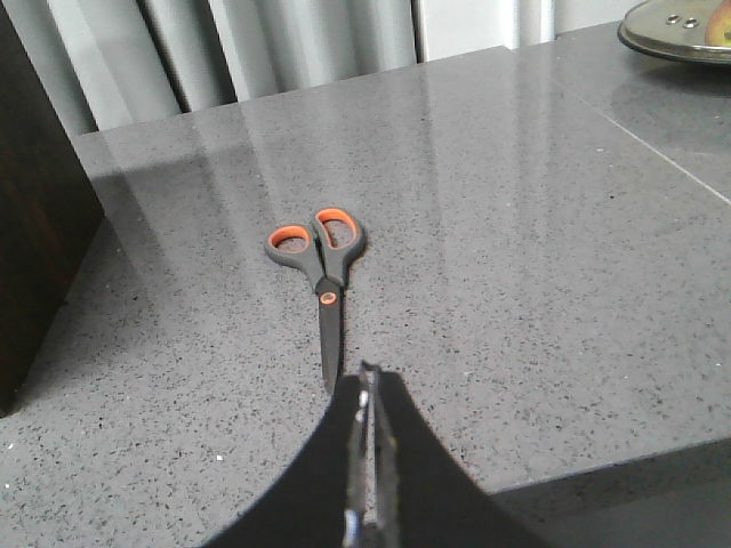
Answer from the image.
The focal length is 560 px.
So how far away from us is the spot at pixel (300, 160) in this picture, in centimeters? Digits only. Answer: 59.0
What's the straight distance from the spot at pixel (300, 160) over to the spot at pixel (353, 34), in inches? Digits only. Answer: 11.8
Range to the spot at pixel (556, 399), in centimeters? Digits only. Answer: 29.5
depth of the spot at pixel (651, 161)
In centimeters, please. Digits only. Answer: 47.4
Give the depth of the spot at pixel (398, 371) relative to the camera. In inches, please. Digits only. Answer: 12.9
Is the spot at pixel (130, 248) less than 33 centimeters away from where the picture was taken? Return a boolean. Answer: False
